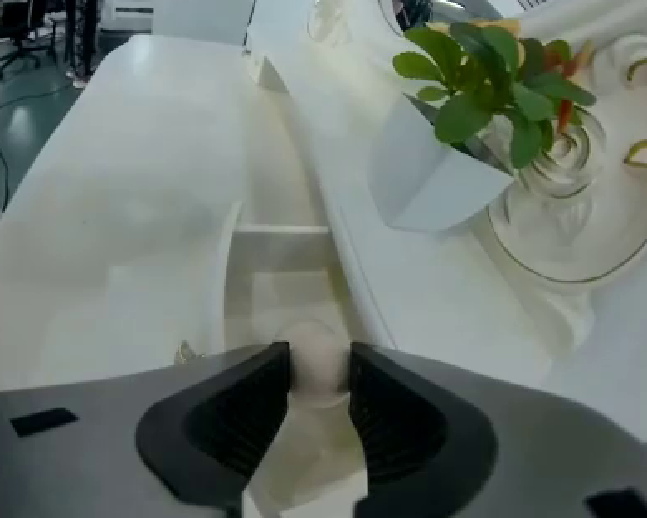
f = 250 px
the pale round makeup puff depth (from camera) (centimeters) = 11.1
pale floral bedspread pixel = No pale floral bedspread in view.
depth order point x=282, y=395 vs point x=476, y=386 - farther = point x=282, y=395
